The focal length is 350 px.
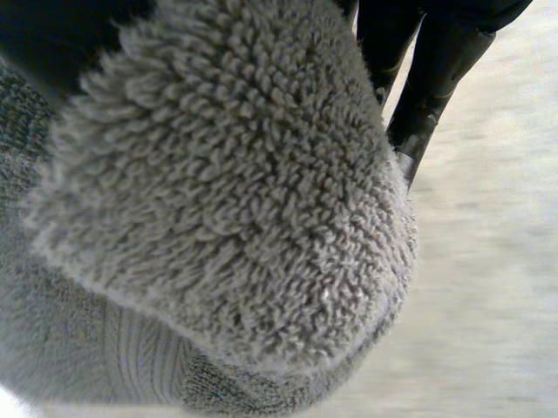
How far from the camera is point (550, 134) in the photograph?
1.676ft

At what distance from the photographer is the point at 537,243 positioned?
0.466m

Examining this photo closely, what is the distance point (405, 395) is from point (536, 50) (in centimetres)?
56.5

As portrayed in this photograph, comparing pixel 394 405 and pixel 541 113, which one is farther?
pixel 541 113

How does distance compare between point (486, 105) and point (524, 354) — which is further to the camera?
point (486, 105)

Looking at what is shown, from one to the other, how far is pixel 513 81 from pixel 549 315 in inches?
13.87

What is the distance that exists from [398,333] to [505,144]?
1.058 ft

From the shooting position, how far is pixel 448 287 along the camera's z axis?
1.473 feet

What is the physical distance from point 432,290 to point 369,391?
151 mm

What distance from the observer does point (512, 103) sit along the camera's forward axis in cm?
52.5

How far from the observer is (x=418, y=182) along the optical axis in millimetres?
488

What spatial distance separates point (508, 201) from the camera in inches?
18.96

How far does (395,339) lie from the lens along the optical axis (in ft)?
1.412

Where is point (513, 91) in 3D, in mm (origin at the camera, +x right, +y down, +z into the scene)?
(369, -178, 530)

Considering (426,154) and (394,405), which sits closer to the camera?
(394,405)

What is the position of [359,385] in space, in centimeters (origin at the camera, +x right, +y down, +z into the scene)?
(10.2, 21.8, 41.5)

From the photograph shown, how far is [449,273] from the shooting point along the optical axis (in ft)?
1.489

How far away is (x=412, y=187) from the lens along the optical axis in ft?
1.598

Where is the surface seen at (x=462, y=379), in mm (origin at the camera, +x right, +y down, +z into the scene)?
(229, 213, 418)

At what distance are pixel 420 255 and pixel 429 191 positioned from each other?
3.69 inches

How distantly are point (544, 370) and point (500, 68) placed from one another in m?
0.441
